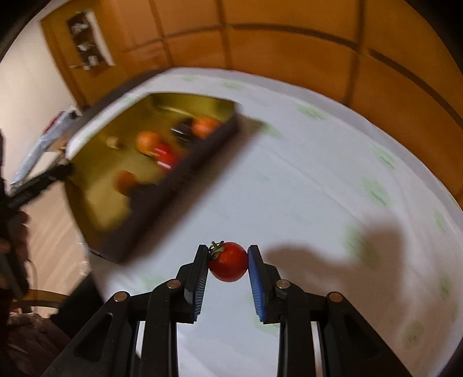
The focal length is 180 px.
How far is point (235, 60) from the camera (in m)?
0.424
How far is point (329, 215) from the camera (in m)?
0.191
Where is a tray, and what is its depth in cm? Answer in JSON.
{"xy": [95, 185], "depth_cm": 27.0}
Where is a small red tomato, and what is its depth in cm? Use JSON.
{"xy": [228, 262], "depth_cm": 11.3}
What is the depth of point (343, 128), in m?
0.259
